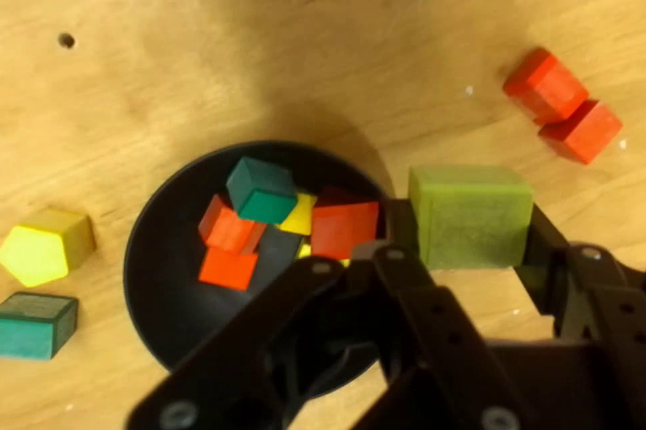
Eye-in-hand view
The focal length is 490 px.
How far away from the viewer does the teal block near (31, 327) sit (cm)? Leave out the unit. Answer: 30.8
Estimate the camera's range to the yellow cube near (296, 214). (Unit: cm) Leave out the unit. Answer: 31.3
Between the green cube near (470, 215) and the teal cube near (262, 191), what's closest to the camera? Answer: green cube
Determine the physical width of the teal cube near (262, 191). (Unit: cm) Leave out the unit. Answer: 4.5
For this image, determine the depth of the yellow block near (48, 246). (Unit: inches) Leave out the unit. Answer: 11.6
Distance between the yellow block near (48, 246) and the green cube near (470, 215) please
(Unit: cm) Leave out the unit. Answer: 26.9
